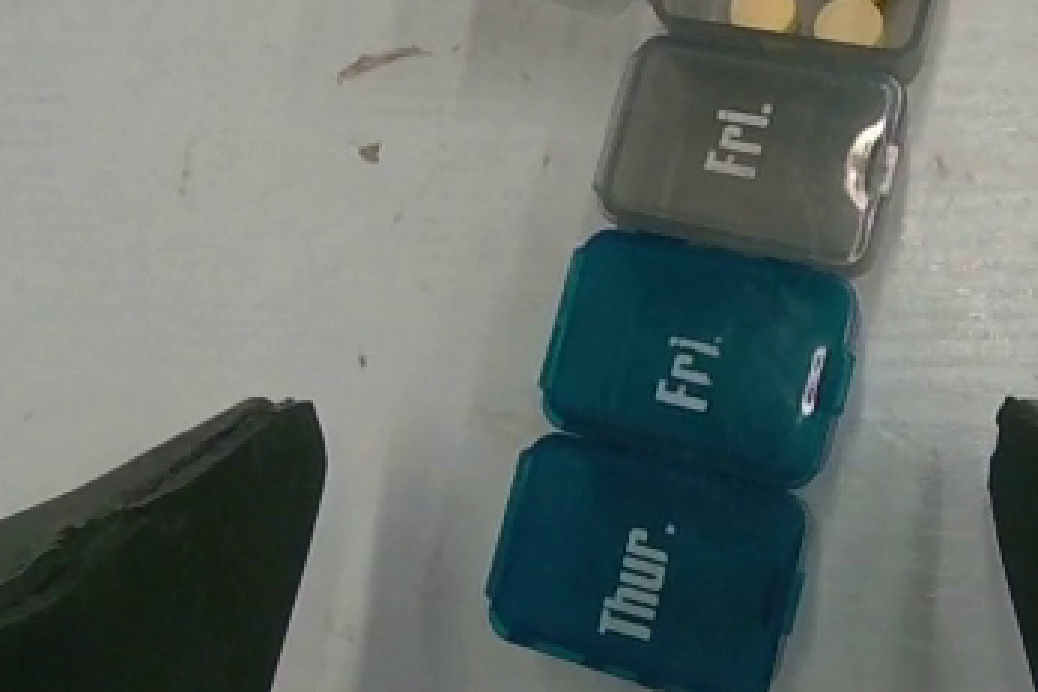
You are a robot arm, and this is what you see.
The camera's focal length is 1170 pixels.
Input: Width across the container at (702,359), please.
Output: Around 3 cm across.
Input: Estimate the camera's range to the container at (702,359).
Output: The depth is 15 cm.
